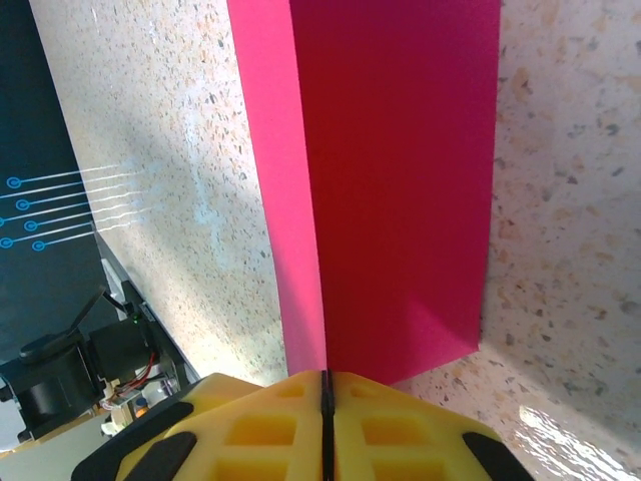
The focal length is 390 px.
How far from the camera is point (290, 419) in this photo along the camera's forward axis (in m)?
0.068

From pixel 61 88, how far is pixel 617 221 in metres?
0.636

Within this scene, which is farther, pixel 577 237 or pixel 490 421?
pixel 490 421

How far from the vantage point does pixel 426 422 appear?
0.065 metres

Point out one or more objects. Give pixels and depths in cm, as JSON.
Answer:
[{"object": "paper", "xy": [400, 180], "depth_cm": 7.7}]

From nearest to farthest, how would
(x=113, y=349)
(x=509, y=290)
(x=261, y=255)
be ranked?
(x=509, y=290) → (x=261, y=255) → (x=113, y=349)

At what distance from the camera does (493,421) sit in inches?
4.11

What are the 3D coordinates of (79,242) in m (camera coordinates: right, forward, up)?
(-0.420, 0.675, 0.005)

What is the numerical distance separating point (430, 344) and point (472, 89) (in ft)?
0.186

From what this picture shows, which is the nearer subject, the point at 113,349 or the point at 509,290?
the point at 509,290

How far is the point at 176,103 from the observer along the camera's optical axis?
0.698 feet

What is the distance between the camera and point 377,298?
8.3 cm

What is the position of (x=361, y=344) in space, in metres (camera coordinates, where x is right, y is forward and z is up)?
(0.009, 0.086, -0.022)

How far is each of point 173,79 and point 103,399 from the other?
0.386 meters

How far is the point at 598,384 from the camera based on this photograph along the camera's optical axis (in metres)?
0.079

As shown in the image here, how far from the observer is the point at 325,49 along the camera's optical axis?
0.064 m

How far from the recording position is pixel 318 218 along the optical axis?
0.073 metres

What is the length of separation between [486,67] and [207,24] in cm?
13.0
